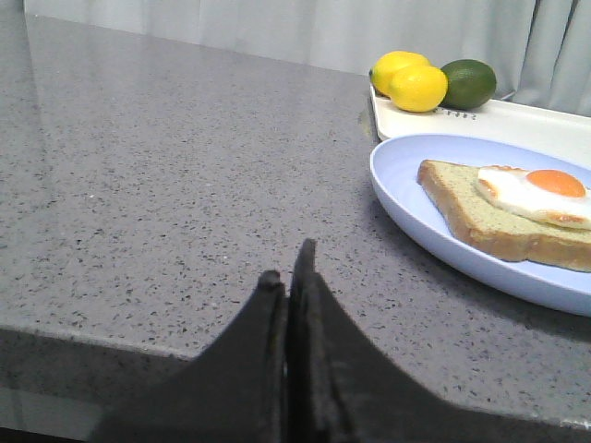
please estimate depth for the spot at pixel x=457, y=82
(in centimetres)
That's 59.2 cm.
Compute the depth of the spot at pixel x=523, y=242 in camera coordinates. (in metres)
About 0.276 m from the camera.
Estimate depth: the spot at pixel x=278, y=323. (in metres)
About 0.096 m.
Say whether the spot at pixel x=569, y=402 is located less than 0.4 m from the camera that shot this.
yes
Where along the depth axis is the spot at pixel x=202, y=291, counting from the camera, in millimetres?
The spot at pixel x=202, y=291 sits about 220 mm away.
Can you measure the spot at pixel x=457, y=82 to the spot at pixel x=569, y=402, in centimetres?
They're about 47.4 cm apart.
